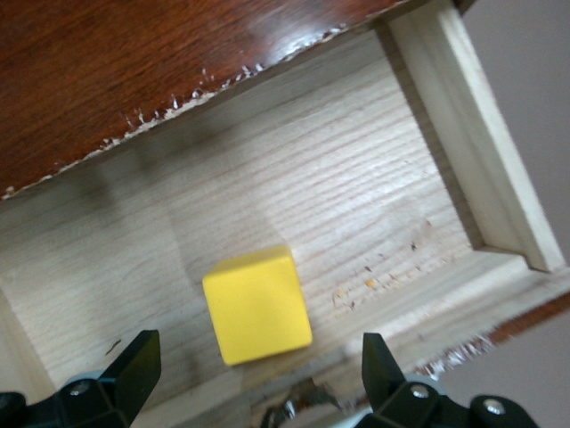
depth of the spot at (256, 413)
Depth: 18.0 cm.

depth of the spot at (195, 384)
Depth: 23.0 cm.

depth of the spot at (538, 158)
Depth: 34.9 cm.

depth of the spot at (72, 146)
Depth: 13.7 cm.

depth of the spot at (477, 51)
Depth: 34.7 cm.

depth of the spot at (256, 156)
Depth: 22.5 cm.

